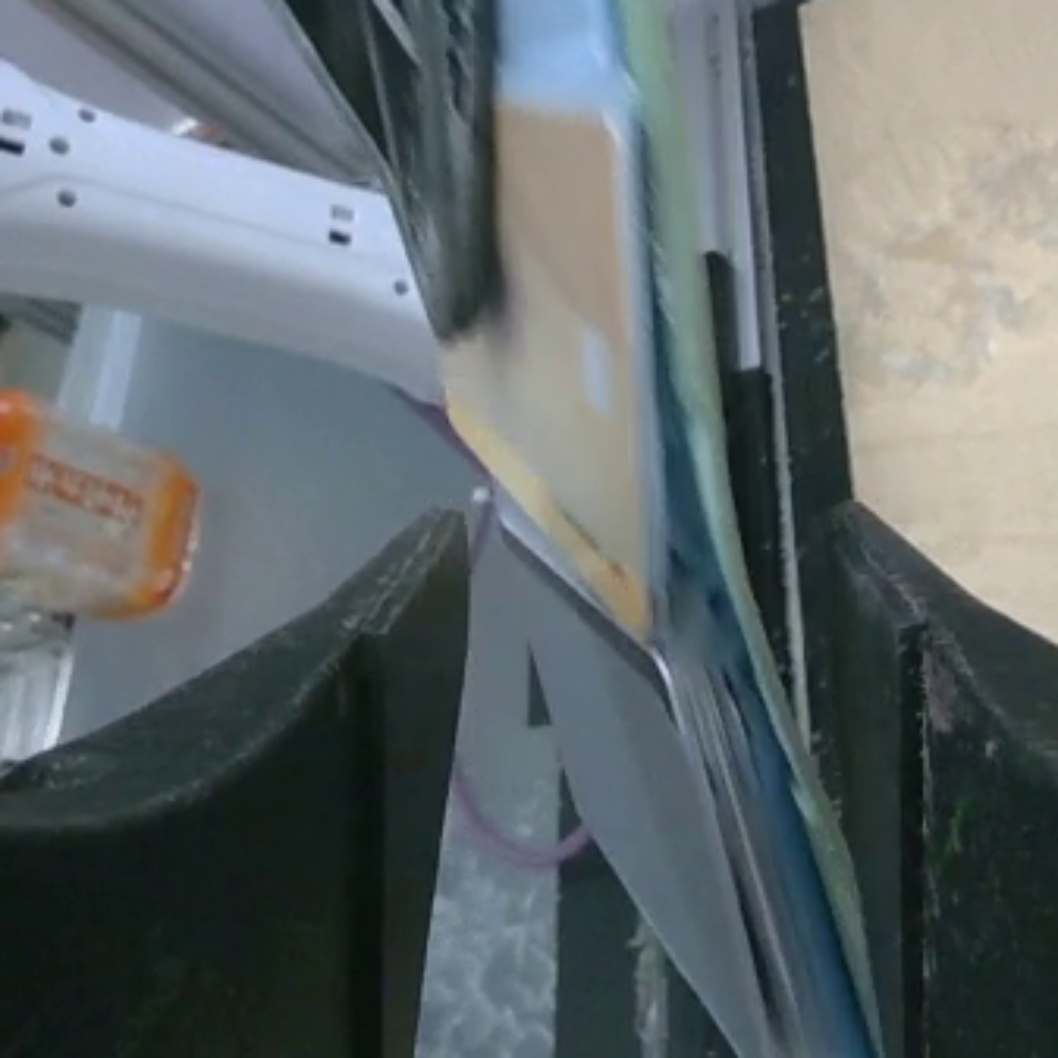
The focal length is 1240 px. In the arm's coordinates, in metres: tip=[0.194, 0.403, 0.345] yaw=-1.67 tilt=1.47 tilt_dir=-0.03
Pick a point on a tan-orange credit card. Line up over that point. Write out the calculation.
Tan-orange credit card: at (560, 359)
Going straight down, the gripper lands at: (639, 521)
Gap right in the picture: about 0.005 m (measured in the arm's xy plane; from this camera angle, the point appears left of the landing spot)
Gap up in the picture: about 0.009 m
Picture right, in the arm's axes = (cos(yaw), sin(yaw)) = (cos(-1.67), sin(-1.67)) = (-0.099, -0.995)
Picture up, in the arm's axes = (-sin(yaw), cos(yaw)) = (0.995, -0.099)
Move = gap right * picture right + gap up * picture up = 0.005 * (-0.099, -0.995) + 0.009 * (0.995, -0.099) = (0.008, -0.006) m
Target = tip + move = (0.194, 0.403) + (0.008, -0.006) = (0.202, 0.397) m
Length of the move = sqrt(0.008^2 + (-0.006)^2) = 0.010 m
Lined up already (within 0.02 m)? 0.010 < 0.02, so yes
